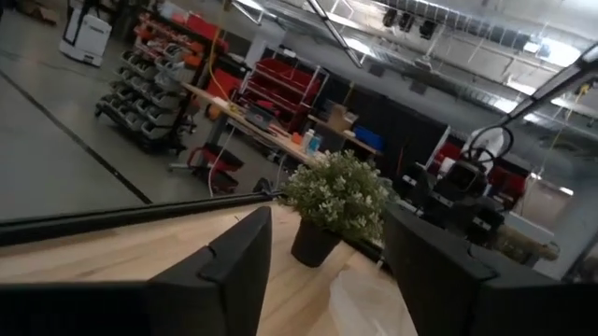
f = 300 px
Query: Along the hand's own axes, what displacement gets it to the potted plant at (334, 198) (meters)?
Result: Right by 0.04 m; down by 0.16 m; forward by 0.37 m.
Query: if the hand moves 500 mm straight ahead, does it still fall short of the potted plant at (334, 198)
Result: No.
